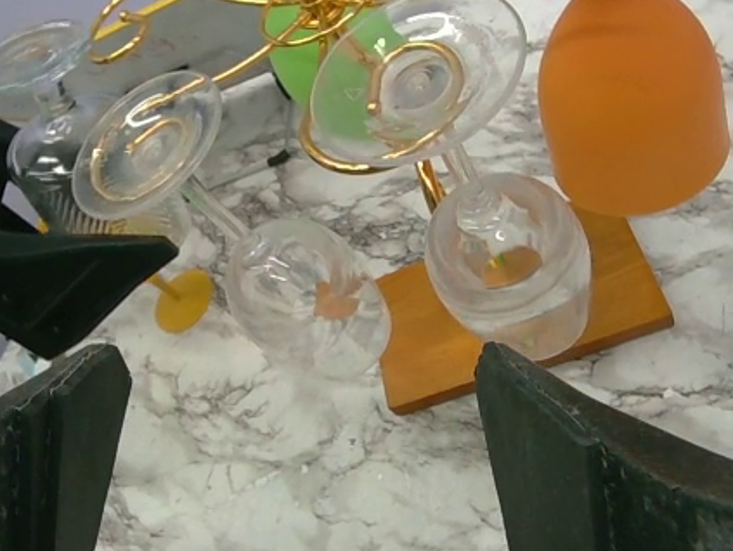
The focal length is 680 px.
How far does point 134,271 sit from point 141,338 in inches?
16.51

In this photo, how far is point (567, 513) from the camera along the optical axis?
0.10 m

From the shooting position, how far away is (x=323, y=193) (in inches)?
27.59

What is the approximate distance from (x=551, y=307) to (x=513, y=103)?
16.17 inches

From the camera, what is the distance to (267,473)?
22.31 inches

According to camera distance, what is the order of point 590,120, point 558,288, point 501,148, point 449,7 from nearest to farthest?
point 449,7
point 558,288
point 590,120
point 501,148

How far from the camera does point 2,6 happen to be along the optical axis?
0.81 meters

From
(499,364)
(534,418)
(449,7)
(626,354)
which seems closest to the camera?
(534,418)

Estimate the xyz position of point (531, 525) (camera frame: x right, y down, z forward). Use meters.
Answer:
(0.027, 0.041, 0.112)

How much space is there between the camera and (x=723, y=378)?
0.45 meters

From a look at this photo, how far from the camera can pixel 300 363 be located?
346mm

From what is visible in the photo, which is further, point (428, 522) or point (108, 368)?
point (428, 522)

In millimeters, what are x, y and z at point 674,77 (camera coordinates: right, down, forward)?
(126, -81, 284)

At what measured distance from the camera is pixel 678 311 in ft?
1.60

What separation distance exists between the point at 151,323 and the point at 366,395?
0.28 meters

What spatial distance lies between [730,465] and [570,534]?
0.02 metres

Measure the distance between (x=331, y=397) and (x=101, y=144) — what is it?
1.179 feet

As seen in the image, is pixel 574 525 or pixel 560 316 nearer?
pixel 574 525

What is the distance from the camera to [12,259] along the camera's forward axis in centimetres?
29.1

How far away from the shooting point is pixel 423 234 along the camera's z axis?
0.62 m

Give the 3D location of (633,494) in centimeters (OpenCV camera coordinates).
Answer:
(2.9, 2.4, 7.5)

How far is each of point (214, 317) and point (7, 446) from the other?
0.60m

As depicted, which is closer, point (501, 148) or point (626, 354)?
point (626, 354)
